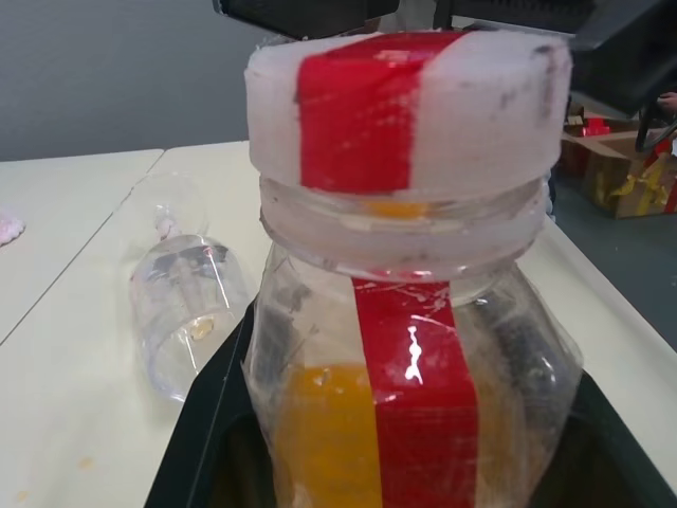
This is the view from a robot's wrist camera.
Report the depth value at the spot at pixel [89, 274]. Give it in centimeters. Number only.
33.8
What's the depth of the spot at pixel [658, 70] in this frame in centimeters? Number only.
7.7
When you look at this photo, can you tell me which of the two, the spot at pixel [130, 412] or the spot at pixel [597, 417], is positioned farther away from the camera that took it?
spot at pixel [130, 412]
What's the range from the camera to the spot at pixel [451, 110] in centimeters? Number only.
5.7
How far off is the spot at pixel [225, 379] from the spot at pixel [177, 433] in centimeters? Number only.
1.0
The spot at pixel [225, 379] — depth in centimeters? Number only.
6.7
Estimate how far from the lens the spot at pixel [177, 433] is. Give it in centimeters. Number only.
6.0
